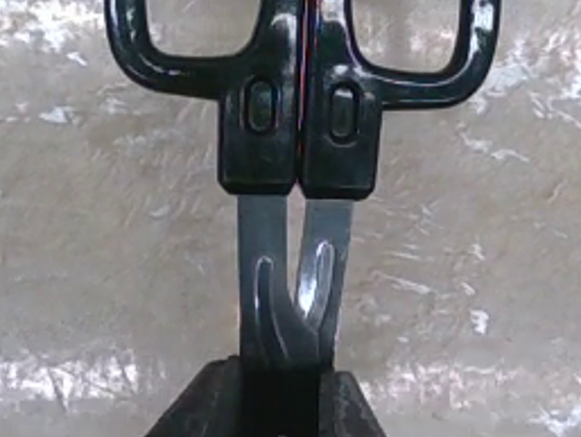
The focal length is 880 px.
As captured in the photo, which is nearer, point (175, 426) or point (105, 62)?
point (175, 426)

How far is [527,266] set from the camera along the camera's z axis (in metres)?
0.20

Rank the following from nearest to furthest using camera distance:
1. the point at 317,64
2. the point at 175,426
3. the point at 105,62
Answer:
the point at 175,426 < the point at 317,64 < the point at 105,62

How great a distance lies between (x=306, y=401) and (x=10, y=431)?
0.289ft

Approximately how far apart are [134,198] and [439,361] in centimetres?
7.8

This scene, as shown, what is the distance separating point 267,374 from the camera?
0.14 meters

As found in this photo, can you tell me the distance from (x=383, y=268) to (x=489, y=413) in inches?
1.67

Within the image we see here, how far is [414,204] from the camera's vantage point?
19.5cm

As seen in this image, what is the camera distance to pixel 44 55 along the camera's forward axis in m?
0.19

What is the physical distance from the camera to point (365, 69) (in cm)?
13.7

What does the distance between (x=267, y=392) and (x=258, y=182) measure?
0.115 feet

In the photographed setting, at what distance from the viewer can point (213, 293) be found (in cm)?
19.7

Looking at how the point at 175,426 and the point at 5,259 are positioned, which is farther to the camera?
the point at 5,259

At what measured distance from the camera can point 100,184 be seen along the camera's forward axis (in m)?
0.19

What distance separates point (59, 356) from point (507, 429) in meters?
0.10

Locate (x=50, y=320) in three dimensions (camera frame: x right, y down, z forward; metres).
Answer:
(-0.053, 0.023, 0.198)

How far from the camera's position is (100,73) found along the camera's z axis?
191 mm

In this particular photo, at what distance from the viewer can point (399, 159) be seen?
0.19 meters

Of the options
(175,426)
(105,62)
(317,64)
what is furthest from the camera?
(105,62)

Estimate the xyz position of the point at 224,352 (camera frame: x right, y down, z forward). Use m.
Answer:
(-0.015, 0.030, 0.199)

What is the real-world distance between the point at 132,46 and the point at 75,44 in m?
0.06

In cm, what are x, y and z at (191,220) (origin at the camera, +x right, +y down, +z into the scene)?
(-2.2, 0.1, 19.5)
